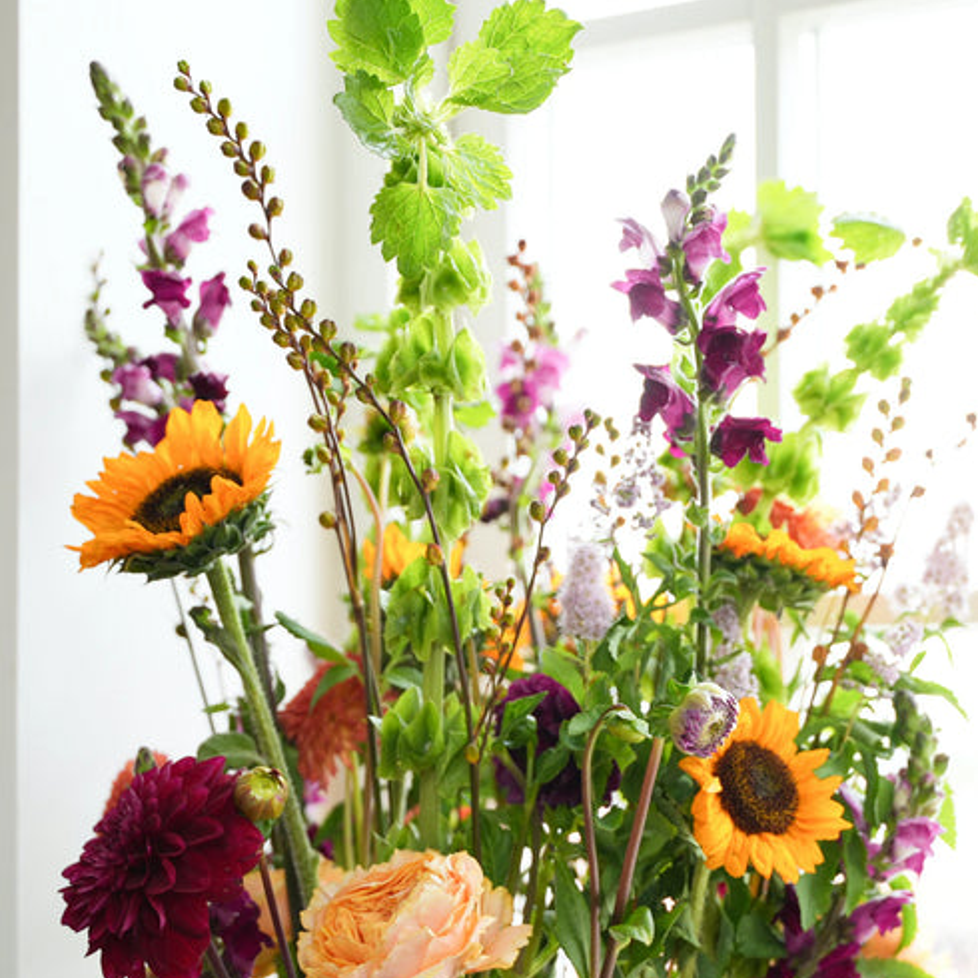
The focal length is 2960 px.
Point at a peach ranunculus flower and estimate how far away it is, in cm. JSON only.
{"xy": [404, 927], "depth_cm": 107.8}
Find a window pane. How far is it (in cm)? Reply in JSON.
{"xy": [915, 178], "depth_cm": 138.3}
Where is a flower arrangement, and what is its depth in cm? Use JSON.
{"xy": [523, 711], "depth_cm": 113.0}
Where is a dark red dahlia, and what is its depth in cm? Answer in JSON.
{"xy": [160, 873], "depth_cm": 107.4}
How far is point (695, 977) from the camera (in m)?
1.173
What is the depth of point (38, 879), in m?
1.275
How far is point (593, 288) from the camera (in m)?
1.468
